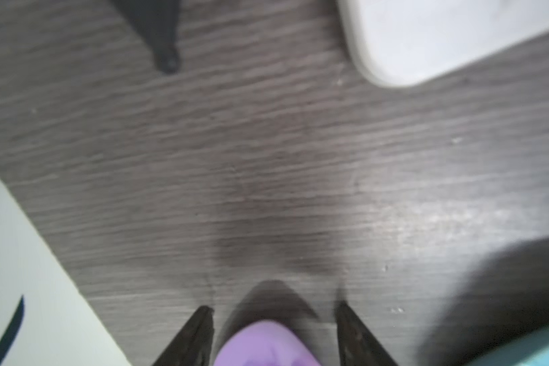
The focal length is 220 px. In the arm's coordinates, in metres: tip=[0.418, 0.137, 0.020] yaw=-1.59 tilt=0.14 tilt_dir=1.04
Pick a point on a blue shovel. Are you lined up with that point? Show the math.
Blue shovel: at (517, 365)
Where the gripper would land: (270, 320)
Error right in the image ≈ 0.087 m
Error up in the image ≈ 0.002 m
Image right, in the arm's axes = (cos(yaw), sin(yaw)) = (cos(-1.59), sin(-1.59)) = (-0.019, -1.000)
Image up, in the arm's axes = (-sin(yaw), cos(yaw)) = (1.000, -0.019)
Move = error right · image right + error up · image up = 0.087 · (-0.019, -1.000) + 0.002 · (1.000, -0.019) = (0.000, -0.087) m
New position = tip + move = (0.418, 0.137) + (0.000, -0.087) = (0.418, 0.050) m
Length of the move = √(0.000² + (-0.087)²) = 0.087 m
Lined up (within 0.02 m)? 0.087 ≥ 0.02, so no
